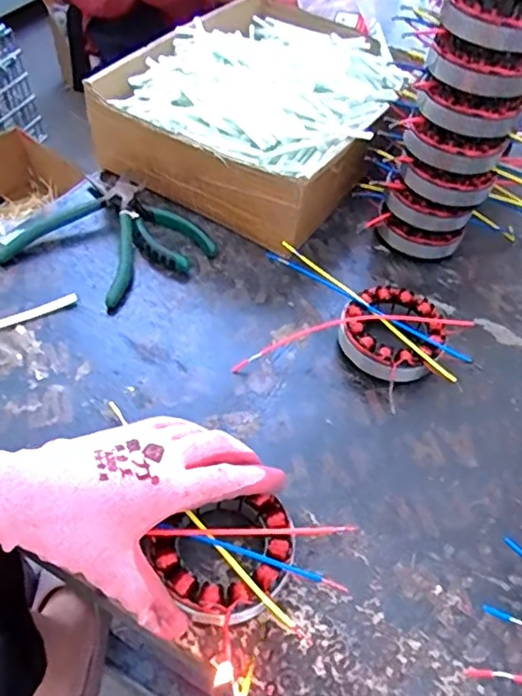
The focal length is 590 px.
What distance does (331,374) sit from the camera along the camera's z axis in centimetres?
48.4

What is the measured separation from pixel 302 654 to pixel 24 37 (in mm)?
2131

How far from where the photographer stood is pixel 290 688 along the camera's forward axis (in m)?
0.338

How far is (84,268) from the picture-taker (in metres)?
0.529

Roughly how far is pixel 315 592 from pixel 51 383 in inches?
9.65

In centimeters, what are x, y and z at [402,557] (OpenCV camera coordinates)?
(9.4, 13.9, 39.0)

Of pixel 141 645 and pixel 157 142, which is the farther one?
pixel 141 645

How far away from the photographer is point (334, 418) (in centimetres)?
45.7

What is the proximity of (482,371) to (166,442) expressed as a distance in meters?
0.285

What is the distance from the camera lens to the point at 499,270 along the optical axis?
58.7cm

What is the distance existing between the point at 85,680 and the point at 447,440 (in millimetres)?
500

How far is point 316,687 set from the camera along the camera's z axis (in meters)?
0.339

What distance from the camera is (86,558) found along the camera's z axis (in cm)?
31.4

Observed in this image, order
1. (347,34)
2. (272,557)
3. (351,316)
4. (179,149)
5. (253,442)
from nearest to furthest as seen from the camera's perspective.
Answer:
1. (272,557)
2. (253,442)
3. (351,316)
4. (179,149)
5. (347,34)

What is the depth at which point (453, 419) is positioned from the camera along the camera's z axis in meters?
0.465

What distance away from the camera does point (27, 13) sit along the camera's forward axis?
193.4 cm

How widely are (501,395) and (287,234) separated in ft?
0.771

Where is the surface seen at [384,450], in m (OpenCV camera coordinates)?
(0.093, 0.077, 0.440)

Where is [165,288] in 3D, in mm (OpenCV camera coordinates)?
(-84, -52, 525)

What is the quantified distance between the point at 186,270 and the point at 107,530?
27.8 cm

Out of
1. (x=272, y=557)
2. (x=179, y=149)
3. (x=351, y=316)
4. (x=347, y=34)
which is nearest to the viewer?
(x=272, y=557)

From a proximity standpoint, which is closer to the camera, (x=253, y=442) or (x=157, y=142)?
(x=253, y=442)

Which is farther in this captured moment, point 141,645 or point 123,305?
point 141,645
